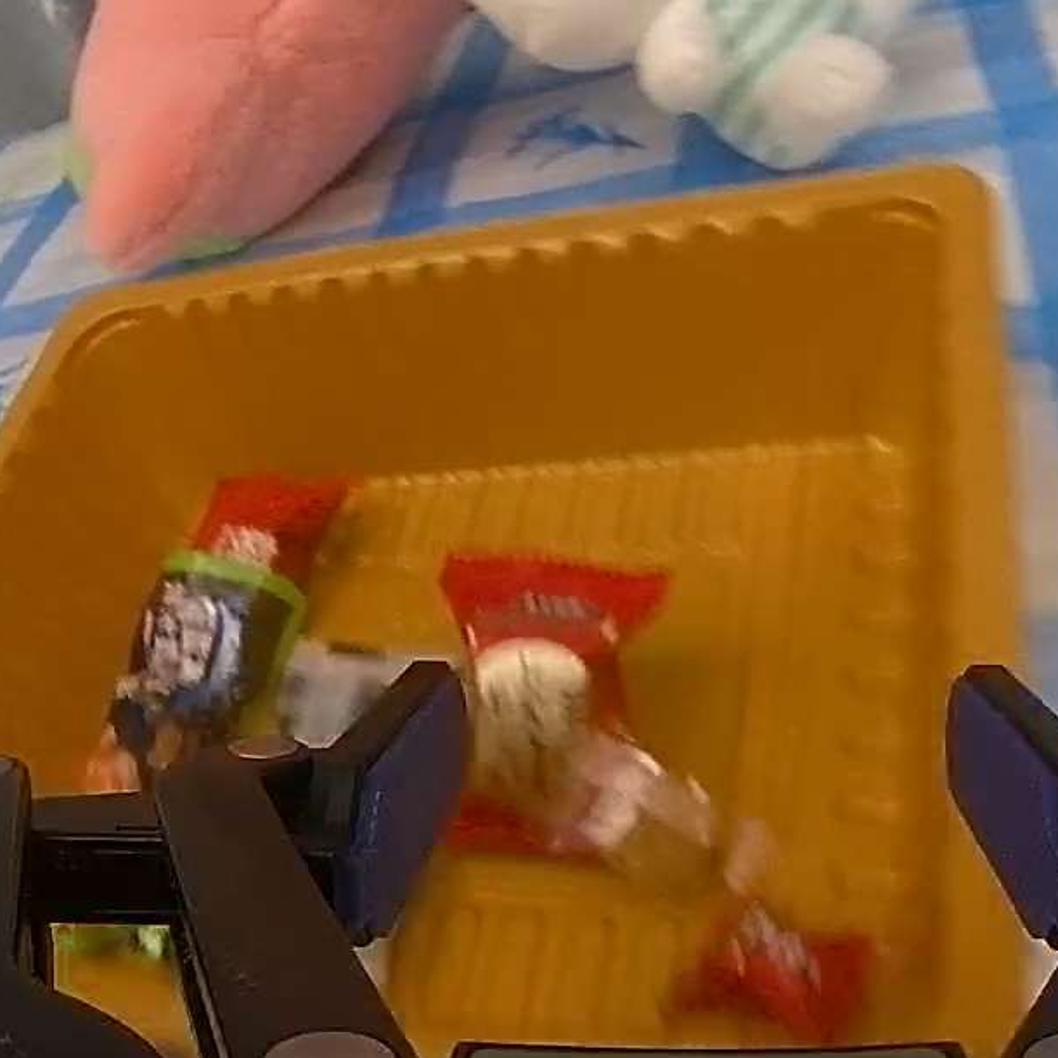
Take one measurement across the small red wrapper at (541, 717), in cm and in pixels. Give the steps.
Actual span ~ 6.3 cm
Edges: (530, 850), (555, 559)
Span in the image = sqrt((555 - 530)**2 + (850 - 559)**2) = 292 px
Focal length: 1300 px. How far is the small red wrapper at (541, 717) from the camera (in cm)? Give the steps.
Distance = focal length * actual span / span in the image = 1300 * 6.3 / 292 = 28.0 cm
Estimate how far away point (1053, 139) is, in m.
0.428
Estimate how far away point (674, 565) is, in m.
0.323
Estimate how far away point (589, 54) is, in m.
0.409
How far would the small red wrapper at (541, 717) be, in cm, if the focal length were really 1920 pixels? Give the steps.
Distance = focal length * actual span / span in the image = 1920 * 6.3 / 292 = 41.4 cm
